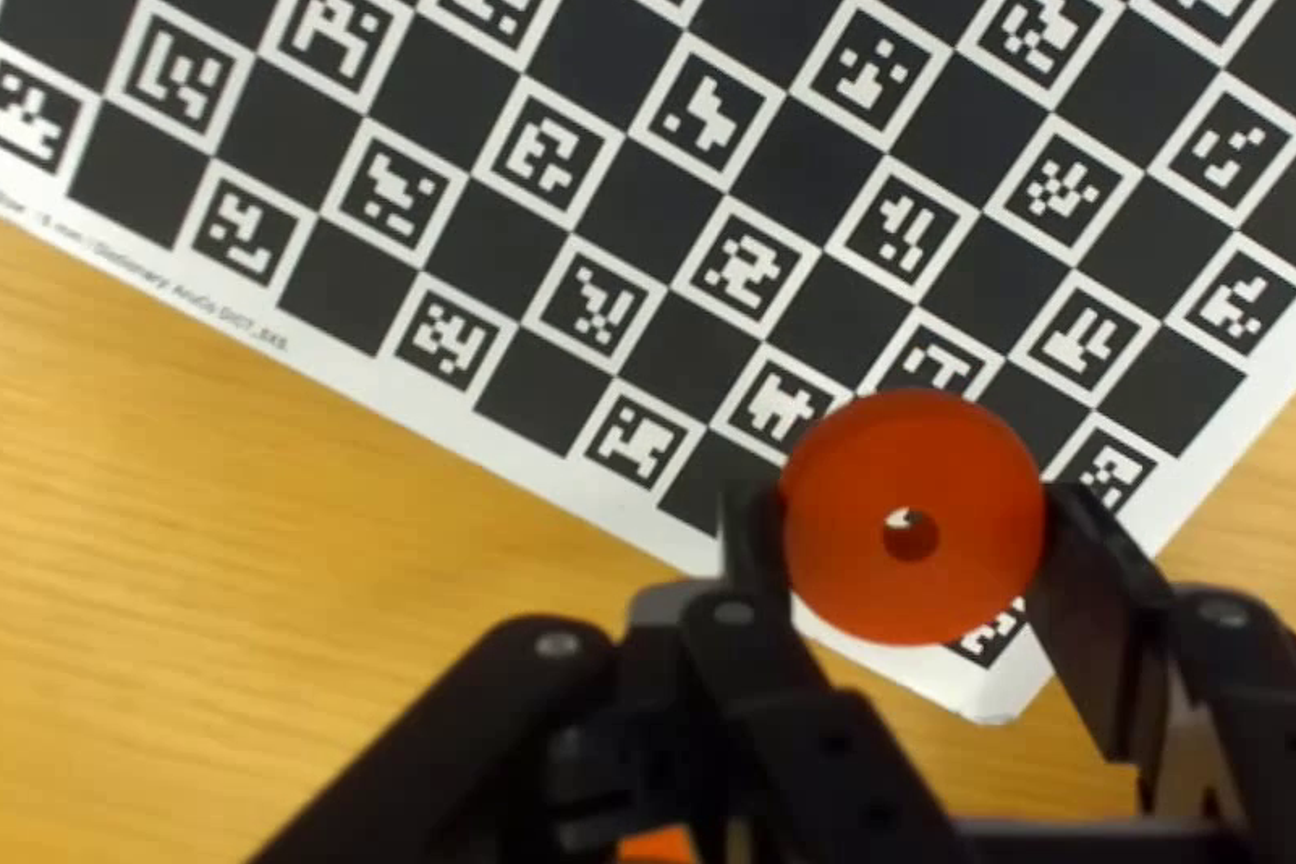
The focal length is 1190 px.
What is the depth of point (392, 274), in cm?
21.4
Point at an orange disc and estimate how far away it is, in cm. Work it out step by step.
Position in the image: (916, 512)
Endpoints: (906, 390), (921, 643)
Size in pixels = sqrt((921 - 906)^2 + (643 - 390)^2) = 253 px
True size: about 3.6 cm
Distance = focal length * true size / size in pixels = 1190 * 3.6 / 253 = 16.9 cm
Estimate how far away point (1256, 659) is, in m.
0.117
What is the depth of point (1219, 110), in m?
0.200
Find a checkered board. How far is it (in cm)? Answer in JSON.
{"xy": [657, 123], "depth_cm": 20.3}
